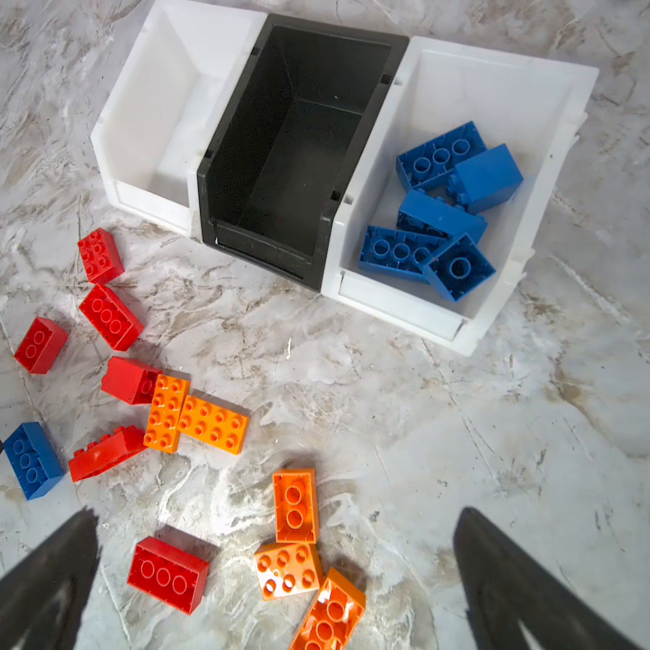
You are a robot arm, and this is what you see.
**Which half of the picture would contain the blue lego seen at (29, 452), left or right, after a flip that keeps the top and bottom edges where they are?**
right

**After a horizontal flip of the image, would the orange brick seen at (290, 572) sit on the right side of the blue lego seen at (29, 452)?**
no

**If the white bin seen at (520, 96) were pushed directly away from the centre of the photo, which way would it move in the image, right or left?**
right

